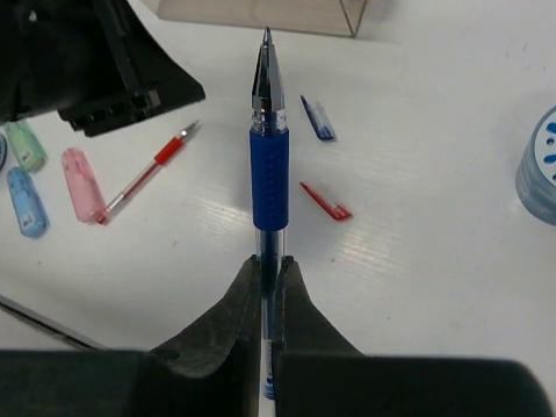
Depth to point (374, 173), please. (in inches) 14.2 inches
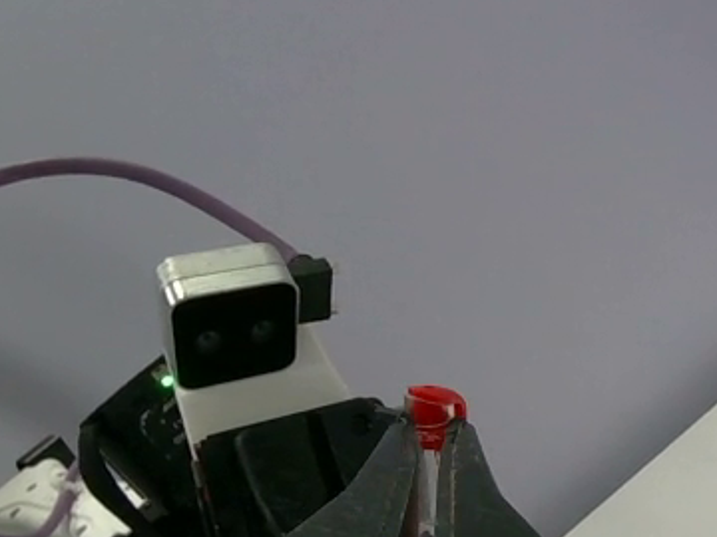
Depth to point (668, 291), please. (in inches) 32.6 inches
